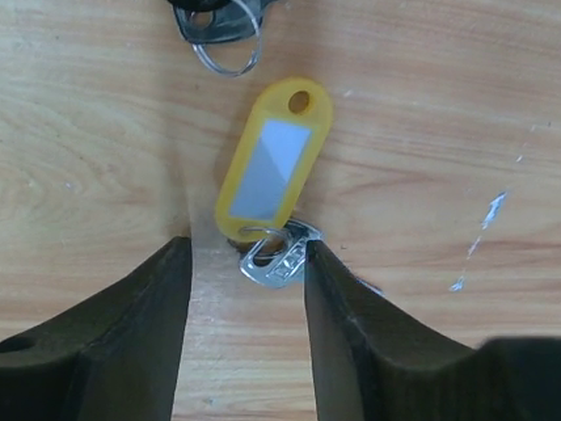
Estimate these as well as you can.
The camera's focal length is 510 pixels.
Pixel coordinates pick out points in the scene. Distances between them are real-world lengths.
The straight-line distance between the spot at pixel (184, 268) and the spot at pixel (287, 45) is 6.2 centimeters.
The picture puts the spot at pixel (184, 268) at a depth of 13.2 centimeters.
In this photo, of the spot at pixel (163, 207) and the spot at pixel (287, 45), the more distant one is the spot at pixel (163, 207).
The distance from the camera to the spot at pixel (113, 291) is 10.1 centimeters.
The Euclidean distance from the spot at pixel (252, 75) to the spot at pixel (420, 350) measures 7.8 centimeters.
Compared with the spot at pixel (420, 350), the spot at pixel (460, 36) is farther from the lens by 5.2 centimeters.
